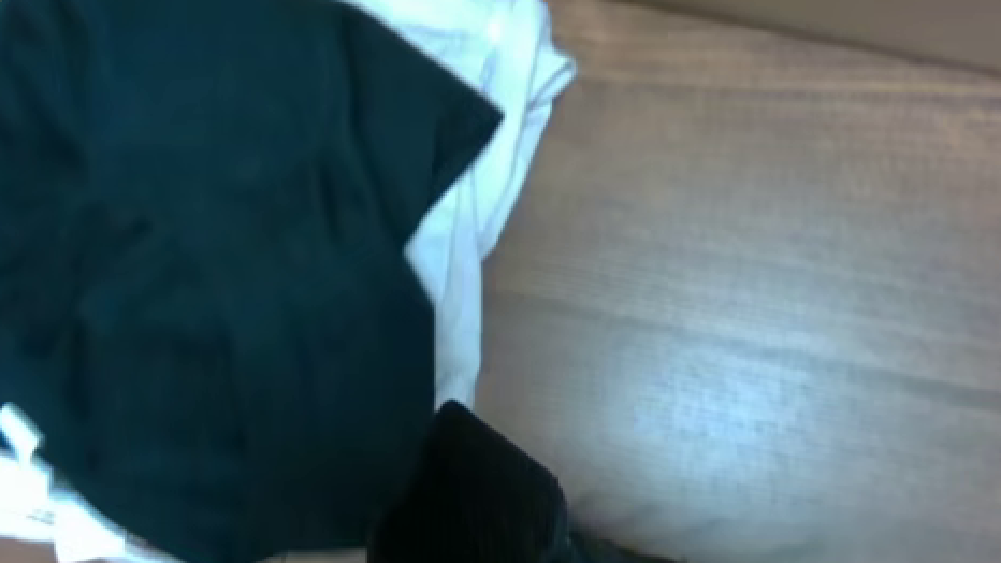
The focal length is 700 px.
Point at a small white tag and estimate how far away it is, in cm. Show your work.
Position in the image: (18, 428)
Edges: (2, 409), (34, 453)
Apparent size = √((34 − 2)² + (453 − 409)²) = 54 px
Actual size ≈ 1.9 cm
Distance from the camera = focal length × actual size ÷ apparent size = 700 × 1.9 ÷ 54 = 24.6 cm
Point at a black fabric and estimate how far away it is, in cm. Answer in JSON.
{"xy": [147, 188], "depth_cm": 25.8}
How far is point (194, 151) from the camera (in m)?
0.258
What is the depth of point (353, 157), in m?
0.246
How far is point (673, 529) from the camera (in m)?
0.346
